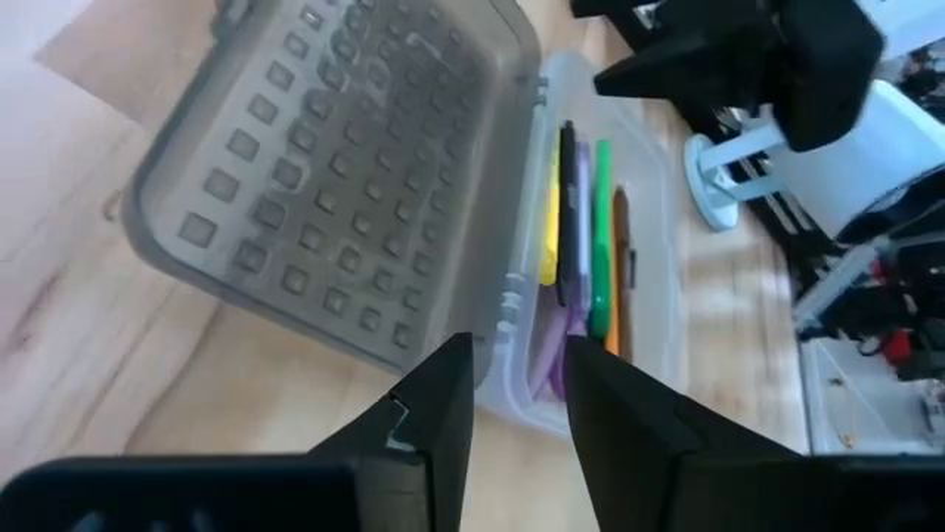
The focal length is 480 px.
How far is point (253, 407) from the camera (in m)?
0.156
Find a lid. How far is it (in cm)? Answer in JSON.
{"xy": [327, 189], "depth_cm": 19.4}
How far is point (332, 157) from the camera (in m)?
0.200
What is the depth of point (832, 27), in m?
0.177
